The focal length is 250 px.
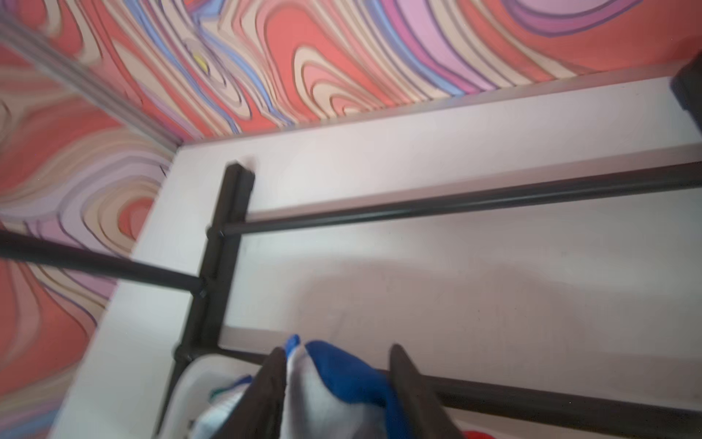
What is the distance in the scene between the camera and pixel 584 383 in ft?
0.626

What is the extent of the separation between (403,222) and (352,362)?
21.0cm

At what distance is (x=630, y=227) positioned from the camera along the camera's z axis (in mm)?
213

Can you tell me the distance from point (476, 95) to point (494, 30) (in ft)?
0.237

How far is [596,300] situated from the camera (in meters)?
0.206

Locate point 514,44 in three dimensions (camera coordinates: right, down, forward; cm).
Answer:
(20.8, -19.3, 29.1)

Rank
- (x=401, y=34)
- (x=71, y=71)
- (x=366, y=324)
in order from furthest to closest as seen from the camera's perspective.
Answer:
(x=71, y=71) > (x=401, y=34) > (x=366, y=324)

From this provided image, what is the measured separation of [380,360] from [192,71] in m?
0.509

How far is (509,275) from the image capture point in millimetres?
237

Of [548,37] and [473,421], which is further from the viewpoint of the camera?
[548,37]

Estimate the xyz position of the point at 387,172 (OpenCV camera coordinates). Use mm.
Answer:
(66, -60, 338)

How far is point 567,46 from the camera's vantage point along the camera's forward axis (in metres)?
0.280

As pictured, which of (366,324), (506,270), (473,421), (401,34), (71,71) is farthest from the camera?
(71,71)

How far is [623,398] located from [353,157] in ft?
1.115

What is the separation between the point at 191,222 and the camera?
47.4cm

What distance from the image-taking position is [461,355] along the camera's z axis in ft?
0.753

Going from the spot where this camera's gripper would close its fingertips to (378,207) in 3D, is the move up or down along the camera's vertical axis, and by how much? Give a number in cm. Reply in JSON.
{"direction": "up", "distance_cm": 6.4}

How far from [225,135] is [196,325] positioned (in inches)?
15.66

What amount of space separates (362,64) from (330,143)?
0.115 metres

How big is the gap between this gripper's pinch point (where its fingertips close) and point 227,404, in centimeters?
6.4

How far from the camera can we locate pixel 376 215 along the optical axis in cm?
28.8

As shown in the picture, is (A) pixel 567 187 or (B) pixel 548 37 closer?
(A) pixel 567 187

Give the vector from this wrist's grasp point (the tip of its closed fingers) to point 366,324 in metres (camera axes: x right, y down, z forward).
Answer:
(0.030, 0.059, 0.179)

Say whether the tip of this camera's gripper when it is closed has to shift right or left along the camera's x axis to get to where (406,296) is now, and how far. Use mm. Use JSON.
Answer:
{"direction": "right", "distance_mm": 72}

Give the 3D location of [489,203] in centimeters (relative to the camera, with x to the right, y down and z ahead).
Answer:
(14.9, -1.5, 24.4)

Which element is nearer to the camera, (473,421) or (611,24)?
(473,421)

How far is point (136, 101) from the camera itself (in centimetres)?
53.1
